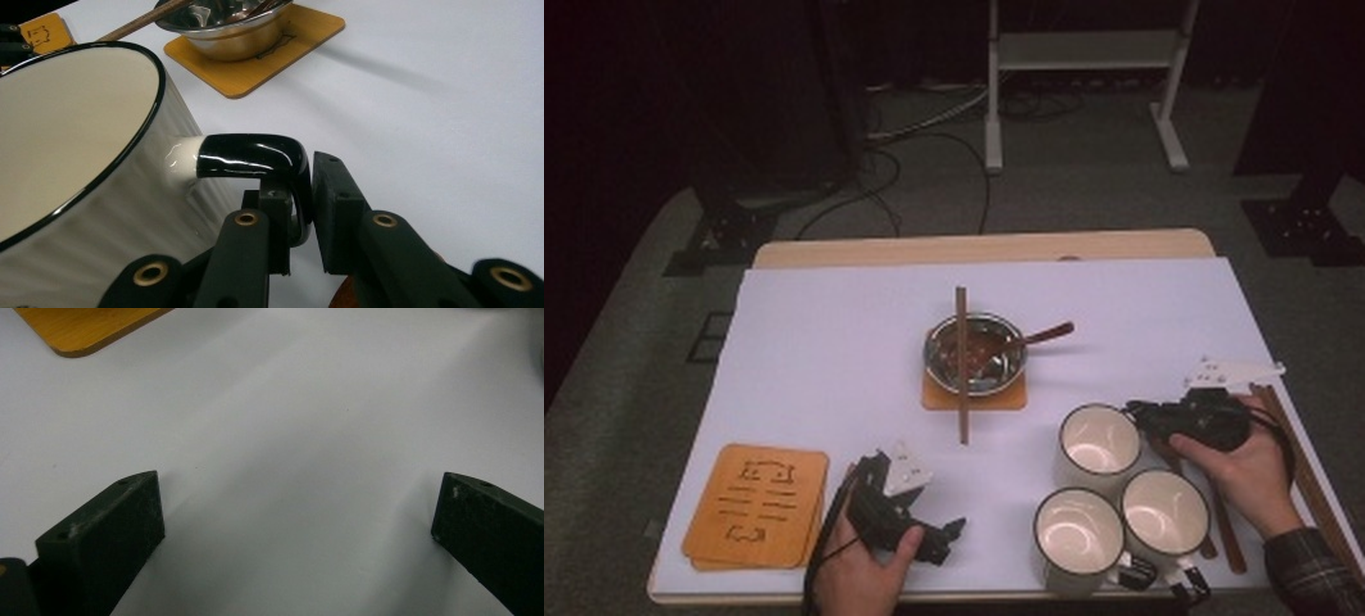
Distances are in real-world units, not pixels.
1. Straight-line distance, pixel [194, 22] to pixel [303, 82]? A rough figure will do. Spell it out.
one hundred thirty-five millimetres
2. Using depth, how far is pixel [169, 45] from pixel [428, 81]? A rough figure will do. Spell it out.
two hundred forty-nine millimetres
3. Pick the farther one: pixel [303, 82] or pixel [507, 124].
pixel [303, 82]
4. From the viewpoint of this shot, is pixel [414, 199] under 70 millimetres away?
no
5. Measure how far pixel [153, 14] and pixel [507, 124] are from each other. A rough figure will do. Spell it out.
two hundred fifty-nine millimetres
6. Along the viewing direction, how far away is pixel [169, 45]? A rough figure will do. Spell it out.
two hundred ninety-five millimetres
